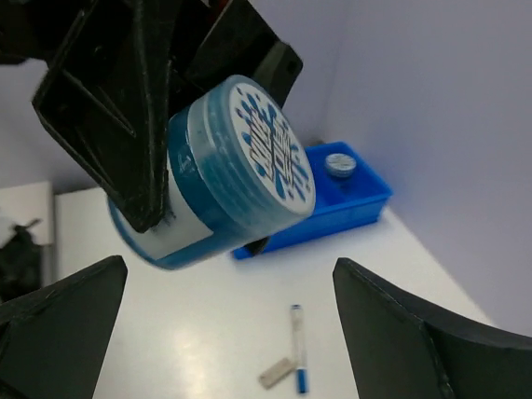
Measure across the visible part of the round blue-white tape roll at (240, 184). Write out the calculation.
Physical size ≈ 5.6 cm
Edges: (170, 119), (241, 244)
Apparent size = √((241 - 170)² + (244 - 119)²) = 144 px
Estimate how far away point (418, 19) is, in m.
0.645
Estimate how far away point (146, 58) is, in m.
0.137
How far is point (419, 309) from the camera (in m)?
0.090
